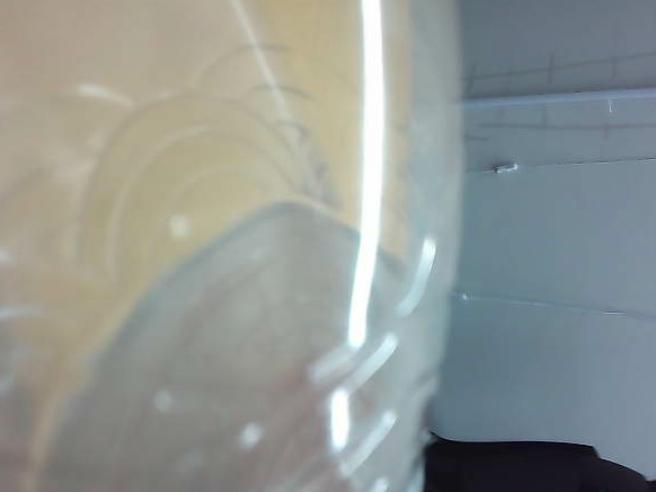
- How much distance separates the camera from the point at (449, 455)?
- 1.35 metres
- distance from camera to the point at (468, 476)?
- 1.22 metres
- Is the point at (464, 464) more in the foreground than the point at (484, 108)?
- yes
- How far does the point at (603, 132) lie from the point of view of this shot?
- 1.46 metres
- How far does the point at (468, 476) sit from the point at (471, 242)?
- 0.71 metres
